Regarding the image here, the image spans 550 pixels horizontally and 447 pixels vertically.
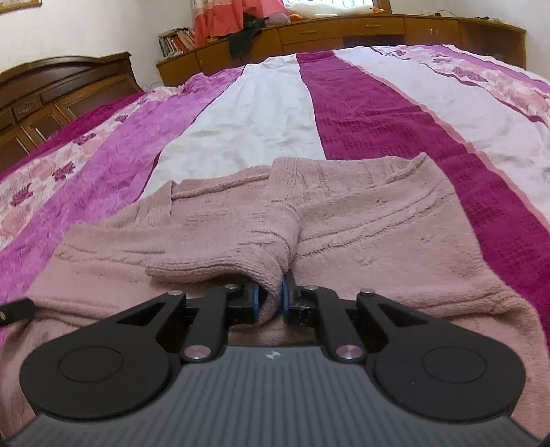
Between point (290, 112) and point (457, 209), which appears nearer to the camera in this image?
point (457, 209)

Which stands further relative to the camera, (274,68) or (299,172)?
(274,68)

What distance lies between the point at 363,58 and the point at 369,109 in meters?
0.617

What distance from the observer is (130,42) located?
157.3 cm

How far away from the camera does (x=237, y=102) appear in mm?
608

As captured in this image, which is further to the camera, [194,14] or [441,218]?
[194,14]

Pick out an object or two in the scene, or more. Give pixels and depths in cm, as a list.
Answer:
- bed (361,113): 37.0 cm
- pink knitted sweater (361,224): 19.5 cm

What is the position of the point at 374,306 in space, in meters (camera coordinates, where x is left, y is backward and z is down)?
(-0.034, -0.078, 0.031)

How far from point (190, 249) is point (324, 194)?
0.137m

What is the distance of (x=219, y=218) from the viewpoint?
19.8 cm

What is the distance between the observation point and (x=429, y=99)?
0.361 metres

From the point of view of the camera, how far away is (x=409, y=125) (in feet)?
0.980

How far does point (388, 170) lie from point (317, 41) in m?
2.130

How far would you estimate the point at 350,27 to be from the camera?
1696 millimetres

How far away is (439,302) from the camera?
109 millimetres

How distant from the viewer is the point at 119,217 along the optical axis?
299 mm

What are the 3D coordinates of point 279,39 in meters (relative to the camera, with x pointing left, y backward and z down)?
(-0.052, -1.816, -1.493)

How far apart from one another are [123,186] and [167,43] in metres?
2.433
